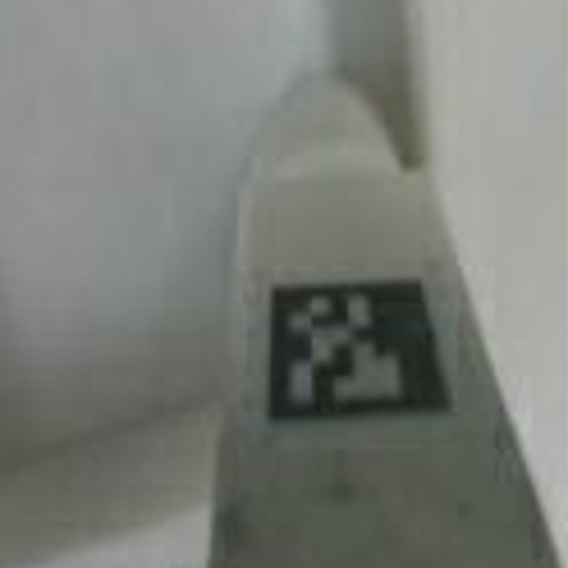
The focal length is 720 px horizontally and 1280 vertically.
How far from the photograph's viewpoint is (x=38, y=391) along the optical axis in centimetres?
16.2

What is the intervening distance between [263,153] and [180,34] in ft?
0.073

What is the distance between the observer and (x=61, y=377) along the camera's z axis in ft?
0.528

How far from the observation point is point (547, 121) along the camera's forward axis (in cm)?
12.3

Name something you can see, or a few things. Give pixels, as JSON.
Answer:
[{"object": "leg", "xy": [359, 442]}]

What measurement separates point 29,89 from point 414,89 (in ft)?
0.253

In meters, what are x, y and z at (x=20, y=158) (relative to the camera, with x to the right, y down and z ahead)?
(-0.054, -0.015, 0.152)

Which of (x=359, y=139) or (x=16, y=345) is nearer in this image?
(x=359, y=139)

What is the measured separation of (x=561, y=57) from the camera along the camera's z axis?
0.121 metres

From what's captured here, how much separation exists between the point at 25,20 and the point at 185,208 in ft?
0.123

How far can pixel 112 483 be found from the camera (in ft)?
0.496

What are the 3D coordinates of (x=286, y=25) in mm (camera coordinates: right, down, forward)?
(0, -30, 146)

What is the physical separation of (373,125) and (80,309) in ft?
0.222

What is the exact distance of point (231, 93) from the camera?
149 millimetres

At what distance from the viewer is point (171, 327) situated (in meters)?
0.159

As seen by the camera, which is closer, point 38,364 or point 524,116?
point 524,116

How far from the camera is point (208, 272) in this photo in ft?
0.513
